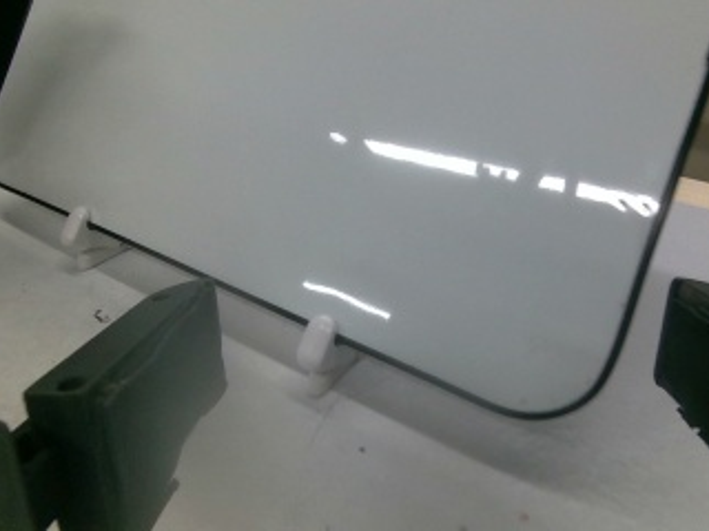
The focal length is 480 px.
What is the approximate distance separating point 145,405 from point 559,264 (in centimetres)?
13.8

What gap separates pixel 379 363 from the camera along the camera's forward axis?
21.9 cm

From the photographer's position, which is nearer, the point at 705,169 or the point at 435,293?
the point at 435,293

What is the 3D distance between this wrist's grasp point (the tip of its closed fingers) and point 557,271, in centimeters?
7.3

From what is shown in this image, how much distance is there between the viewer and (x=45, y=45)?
31.8 cm

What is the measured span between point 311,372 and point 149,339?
138 millimetres

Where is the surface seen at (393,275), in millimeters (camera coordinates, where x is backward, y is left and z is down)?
(-189, -16, 4)

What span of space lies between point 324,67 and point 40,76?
0.683 ft

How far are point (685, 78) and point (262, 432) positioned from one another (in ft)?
0.656

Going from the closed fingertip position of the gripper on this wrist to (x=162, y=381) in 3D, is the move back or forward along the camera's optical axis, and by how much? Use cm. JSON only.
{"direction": "back", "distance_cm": 3.7}

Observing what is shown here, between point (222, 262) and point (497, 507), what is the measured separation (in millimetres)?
154

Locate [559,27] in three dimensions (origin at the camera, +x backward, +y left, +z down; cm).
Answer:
(-17.2, -7.6, -8.9)

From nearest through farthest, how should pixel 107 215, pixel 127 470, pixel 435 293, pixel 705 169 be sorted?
pixel 127 470 < pixel 435 293 < pixel 107 215 < pixel 705 169

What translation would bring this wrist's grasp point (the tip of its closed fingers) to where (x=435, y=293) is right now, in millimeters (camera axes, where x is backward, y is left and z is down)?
(-70, -12, 4)

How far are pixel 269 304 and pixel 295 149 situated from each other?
0.230 ft

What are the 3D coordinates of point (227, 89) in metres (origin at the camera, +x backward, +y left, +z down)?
(-0.243, 0.062, -0.087)

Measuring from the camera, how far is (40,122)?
12.17 inches

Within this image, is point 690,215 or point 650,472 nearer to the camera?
point 650,472

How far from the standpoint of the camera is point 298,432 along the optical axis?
0.634ft

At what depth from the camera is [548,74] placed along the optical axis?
0.564 ft

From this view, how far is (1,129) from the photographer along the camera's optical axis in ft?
1.074

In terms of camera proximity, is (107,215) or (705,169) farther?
(705,169)

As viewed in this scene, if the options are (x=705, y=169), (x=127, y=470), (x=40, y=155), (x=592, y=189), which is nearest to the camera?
(x=127, y=470)

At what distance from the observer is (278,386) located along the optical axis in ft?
0.695

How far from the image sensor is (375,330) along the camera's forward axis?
0.622ft

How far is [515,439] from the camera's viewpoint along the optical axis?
18.5 cm

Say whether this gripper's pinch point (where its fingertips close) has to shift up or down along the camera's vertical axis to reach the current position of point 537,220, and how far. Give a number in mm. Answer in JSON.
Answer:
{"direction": "up", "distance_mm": 23}
